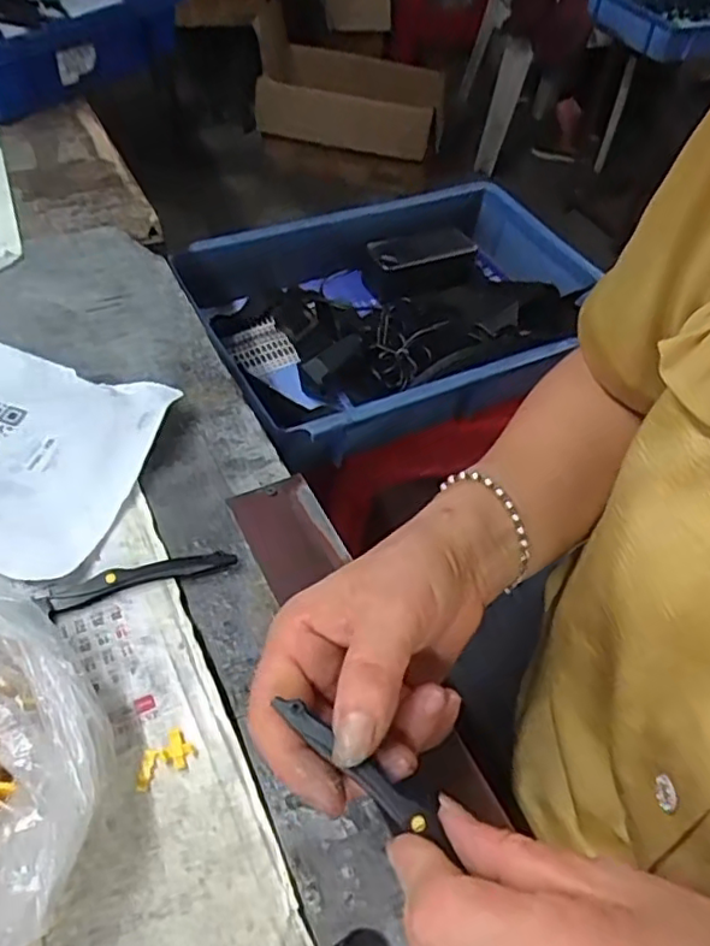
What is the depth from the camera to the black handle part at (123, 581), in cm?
36.9
